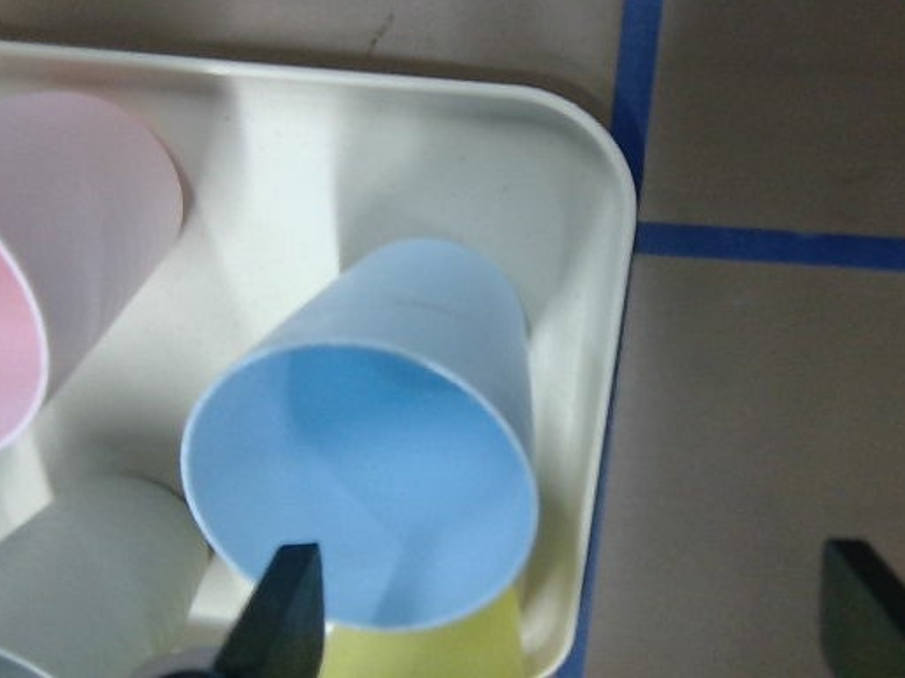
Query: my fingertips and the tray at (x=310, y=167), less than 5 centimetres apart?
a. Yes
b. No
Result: b.
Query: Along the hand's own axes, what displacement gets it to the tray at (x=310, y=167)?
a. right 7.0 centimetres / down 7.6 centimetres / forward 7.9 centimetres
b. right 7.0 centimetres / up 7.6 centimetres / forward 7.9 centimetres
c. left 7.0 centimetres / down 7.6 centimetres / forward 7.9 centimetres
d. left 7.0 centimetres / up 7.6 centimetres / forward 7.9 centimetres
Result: d.
